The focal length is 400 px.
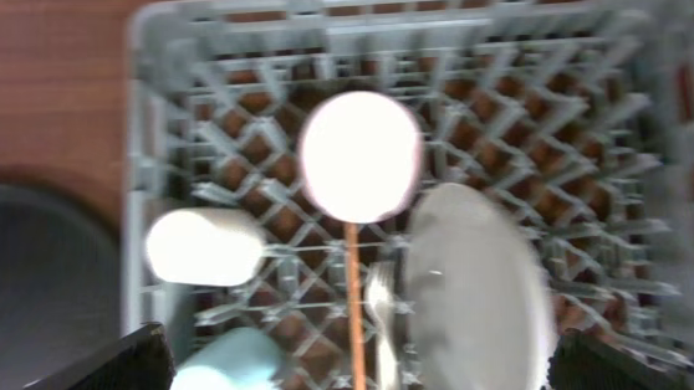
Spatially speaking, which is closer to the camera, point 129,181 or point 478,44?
point 129,181

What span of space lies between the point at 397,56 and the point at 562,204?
230 millimetres

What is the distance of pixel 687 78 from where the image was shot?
34.2cm

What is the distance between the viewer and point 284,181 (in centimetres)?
42.1

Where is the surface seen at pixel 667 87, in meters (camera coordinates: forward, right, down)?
(0.347, 0.286, -0.096)

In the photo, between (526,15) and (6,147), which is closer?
(526,15)

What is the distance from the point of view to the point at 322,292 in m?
0.398

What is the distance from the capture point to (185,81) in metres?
0.404

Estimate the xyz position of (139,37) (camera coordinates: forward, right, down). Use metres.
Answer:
(0.353, -0.178, -0.135)

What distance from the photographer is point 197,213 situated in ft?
1.062

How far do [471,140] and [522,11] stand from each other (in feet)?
0.420

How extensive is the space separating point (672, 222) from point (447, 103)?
0.778 ft

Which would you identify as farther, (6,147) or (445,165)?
(6,147)

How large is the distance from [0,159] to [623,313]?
0.668 meters

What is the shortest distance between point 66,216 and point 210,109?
0.189 meters

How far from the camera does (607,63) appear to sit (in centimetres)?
37.4

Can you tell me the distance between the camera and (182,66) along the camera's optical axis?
1.299 ft

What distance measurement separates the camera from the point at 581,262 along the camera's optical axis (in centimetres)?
39.0

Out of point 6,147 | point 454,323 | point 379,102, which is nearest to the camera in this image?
point 454,323

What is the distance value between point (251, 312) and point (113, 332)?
0.480 feet

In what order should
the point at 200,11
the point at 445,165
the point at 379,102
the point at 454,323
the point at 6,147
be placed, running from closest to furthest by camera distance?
the point at 454,323
the point at 379,102
the point at 200,11
the point at 445,165
the point at 6,147

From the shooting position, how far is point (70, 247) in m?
0.428

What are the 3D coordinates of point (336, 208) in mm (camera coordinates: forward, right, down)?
(351, -9, 11)
